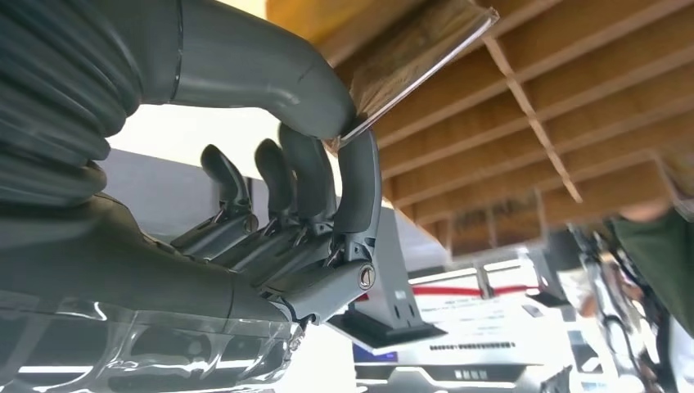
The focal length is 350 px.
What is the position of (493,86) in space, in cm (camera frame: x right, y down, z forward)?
(6.8, -5.3, 16.2)

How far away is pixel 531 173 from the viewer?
208 millimetres

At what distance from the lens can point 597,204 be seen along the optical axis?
0.665 feet

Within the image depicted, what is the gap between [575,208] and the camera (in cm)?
20.9

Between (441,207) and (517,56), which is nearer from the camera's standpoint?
(517,56)

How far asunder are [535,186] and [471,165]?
1.54 inches

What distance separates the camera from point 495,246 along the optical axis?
199 mm

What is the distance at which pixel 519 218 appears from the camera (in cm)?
20.2

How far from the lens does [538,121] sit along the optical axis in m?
0.17

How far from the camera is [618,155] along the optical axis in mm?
179

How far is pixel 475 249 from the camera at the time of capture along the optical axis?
0.679ft

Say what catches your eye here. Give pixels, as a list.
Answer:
- thin card [426,57]

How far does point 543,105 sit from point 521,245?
0.239ft

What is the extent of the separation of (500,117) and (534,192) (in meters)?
0.06

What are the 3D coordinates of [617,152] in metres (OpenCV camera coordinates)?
(0.140, -0.025, 0.180)
